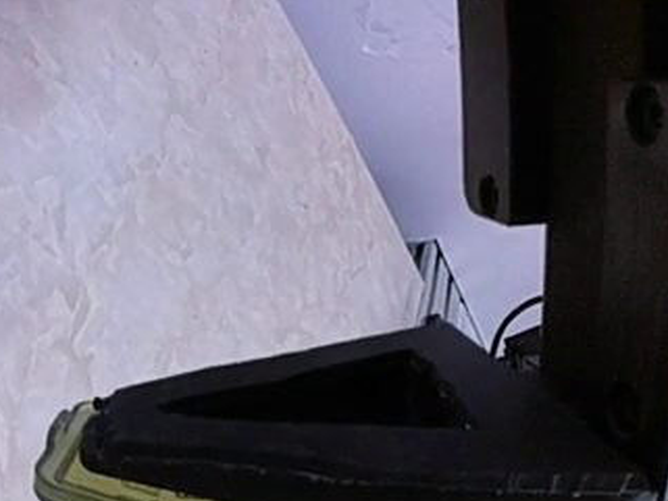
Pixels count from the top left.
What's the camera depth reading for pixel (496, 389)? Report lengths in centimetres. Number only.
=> 11.4
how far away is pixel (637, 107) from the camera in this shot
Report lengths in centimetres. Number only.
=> 9.1
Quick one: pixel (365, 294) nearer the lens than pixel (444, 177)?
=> yes
